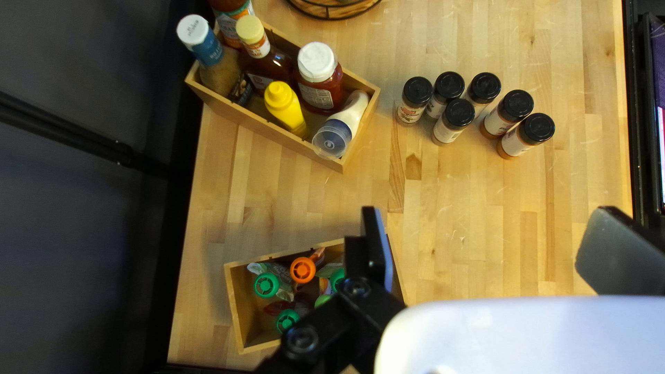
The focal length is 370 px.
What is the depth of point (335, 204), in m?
0.641
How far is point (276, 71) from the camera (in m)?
0.547
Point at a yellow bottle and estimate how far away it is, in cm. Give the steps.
Position in the image: (282, 104)
Endpoints: (278, 118), (298, 101)
Size in the image = sqrt((298 - 278)^2 + (118 - 101)^2) = 26 px
Actual size: about 4.0 cm
Distance = focal length * actual size / size in the image = 370 * 4.0 / 26 = 56.9 cm
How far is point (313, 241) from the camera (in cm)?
63.3
